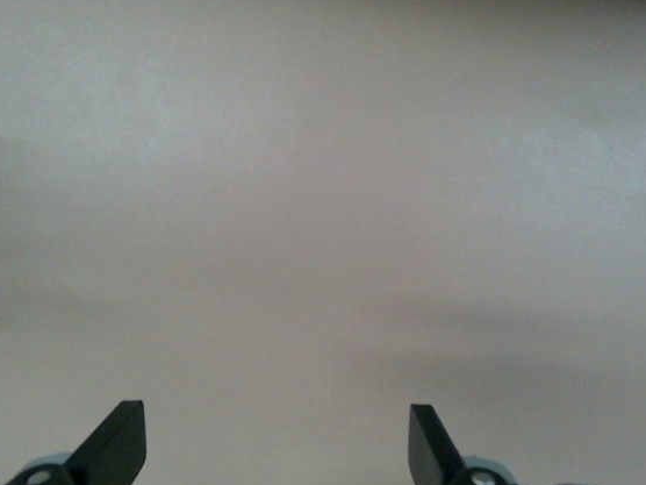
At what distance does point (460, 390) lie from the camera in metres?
0.58

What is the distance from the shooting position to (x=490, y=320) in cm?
57.7

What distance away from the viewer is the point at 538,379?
0.58 meters

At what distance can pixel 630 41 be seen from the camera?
1.788 feet

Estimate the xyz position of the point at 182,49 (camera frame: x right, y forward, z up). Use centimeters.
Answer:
(-17.1, 54.6, 23.5)

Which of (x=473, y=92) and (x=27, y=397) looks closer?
(x=473, y=92)

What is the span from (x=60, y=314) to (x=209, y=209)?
0.24 meters

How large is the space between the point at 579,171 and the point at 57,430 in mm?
758

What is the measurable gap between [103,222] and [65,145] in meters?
0.11

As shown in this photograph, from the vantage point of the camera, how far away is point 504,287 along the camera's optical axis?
573mm

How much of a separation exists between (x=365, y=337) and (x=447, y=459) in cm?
46.9

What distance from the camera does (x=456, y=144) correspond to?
1.827 ft

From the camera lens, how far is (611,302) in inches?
22.61

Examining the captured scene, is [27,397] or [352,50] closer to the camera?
[352,50]

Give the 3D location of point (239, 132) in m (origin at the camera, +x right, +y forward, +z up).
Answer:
(-0.103, 0.555, 0.136)

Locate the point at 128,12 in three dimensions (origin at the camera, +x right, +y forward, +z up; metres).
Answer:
(-0.237, 0.541, 0.280)

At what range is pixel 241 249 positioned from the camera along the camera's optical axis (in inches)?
22.39

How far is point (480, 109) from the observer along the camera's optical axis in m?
0.55

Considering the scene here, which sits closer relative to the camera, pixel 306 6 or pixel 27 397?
pixel 306 6

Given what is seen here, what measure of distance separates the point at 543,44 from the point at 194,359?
0.58 m

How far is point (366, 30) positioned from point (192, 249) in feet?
1.13
